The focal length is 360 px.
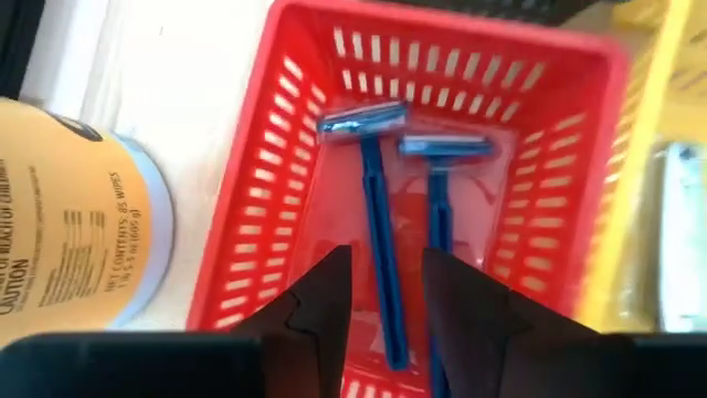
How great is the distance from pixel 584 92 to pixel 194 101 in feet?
0.56

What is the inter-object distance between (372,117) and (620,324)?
0.13 m

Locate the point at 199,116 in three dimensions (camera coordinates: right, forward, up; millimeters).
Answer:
(-81, 183, 44)

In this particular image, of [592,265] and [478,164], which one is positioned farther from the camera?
[478,164]

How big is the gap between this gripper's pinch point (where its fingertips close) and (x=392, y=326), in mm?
56

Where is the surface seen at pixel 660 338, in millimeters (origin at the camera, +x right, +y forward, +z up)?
(30, 35, -13)

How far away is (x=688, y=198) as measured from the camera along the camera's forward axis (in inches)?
5.43

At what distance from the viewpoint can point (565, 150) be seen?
118 millimetres

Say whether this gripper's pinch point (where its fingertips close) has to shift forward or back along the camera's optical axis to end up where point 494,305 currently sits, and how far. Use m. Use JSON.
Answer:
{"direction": "back", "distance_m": 0.042}

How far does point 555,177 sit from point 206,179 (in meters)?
0.15

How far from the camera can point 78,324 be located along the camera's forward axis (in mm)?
137

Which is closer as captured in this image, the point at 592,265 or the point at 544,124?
the point at 592,265

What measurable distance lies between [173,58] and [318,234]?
0.12 meters

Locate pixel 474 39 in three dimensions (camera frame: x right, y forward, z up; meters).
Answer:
(0.038, 0.114, 0.052)

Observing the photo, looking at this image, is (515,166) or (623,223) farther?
(515,166)

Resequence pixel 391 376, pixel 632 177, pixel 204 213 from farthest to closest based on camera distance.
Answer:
pixel 204 213, pixel 391 376, pixel 632 177

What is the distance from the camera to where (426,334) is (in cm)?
15.6

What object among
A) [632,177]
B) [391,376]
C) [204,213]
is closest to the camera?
[632,177]

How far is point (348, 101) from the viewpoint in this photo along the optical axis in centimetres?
16.5

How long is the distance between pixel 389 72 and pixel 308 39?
3.3cm

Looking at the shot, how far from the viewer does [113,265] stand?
141mm

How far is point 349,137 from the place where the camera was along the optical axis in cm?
16.1

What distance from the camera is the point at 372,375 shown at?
0.16m

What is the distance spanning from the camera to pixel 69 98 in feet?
0.64

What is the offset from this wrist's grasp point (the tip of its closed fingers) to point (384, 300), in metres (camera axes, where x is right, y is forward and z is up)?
(0.002, 0.043, -0.022)

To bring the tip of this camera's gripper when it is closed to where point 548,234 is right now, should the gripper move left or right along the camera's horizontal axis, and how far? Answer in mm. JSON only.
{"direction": "right", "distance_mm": 53}

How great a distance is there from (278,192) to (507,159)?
0.10 metres
